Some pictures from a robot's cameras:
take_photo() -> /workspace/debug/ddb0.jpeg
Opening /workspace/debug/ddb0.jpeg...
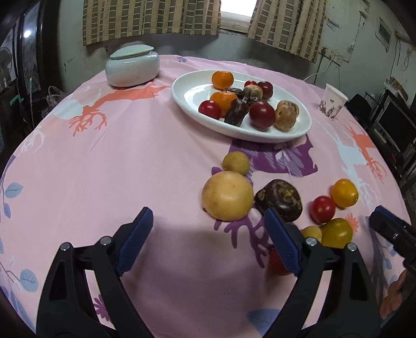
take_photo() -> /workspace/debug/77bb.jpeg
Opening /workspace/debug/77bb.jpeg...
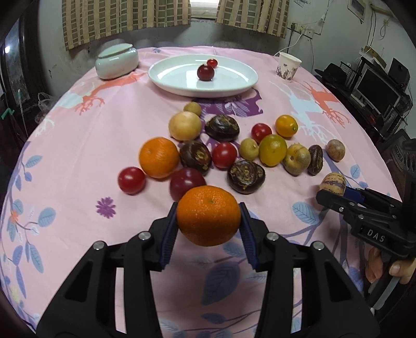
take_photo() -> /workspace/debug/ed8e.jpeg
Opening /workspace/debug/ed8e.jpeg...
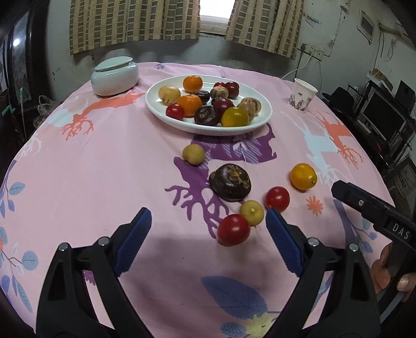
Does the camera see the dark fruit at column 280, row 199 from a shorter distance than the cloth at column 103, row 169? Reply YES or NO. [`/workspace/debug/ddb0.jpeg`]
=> YES
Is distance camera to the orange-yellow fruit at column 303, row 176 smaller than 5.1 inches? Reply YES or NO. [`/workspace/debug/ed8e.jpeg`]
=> NO
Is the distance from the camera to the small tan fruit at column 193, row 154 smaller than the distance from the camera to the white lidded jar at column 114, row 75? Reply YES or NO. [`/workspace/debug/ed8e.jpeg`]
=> YES
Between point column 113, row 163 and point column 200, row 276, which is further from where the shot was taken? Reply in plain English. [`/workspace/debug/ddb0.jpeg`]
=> Looks like point column 113, row 163.
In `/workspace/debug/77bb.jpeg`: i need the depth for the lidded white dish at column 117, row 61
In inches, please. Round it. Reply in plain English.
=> I'd say 12 inches.
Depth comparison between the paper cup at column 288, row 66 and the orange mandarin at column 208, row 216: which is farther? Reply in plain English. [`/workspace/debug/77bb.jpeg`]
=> It's the paper cup.
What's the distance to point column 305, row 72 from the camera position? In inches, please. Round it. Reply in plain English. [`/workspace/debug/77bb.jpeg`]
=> That's 19 inches.
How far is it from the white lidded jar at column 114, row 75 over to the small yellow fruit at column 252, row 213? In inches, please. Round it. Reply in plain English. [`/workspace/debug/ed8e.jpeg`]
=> Close to 16 inches.
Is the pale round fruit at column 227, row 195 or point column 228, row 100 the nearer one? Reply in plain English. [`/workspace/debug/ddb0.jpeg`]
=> The pale round fruit at column 227, row 195, I think.
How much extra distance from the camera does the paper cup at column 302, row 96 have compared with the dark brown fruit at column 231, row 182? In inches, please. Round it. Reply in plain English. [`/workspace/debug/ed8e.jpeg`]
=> Estimated 7 inches.
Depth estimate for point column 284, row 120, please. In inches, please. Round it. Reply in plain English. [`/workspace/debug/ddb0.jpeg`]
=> Close to 9 inches.
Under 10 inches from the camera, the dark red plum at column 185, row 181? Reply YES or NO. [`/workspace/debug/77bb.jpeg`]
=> YES
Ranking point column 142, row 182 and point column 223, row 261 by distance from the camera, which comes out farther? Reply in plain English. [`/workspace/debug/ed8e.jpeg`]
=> It would be point column 142, row 182.
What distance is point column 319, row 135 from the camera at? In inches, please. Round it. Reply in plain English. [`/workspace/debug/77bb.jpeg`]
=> The camera is 10 inches from point column 319, row 135.
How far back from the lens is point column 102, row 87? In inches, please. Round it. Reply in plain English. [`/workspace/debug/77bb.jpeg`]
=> Roughly 12 inches.
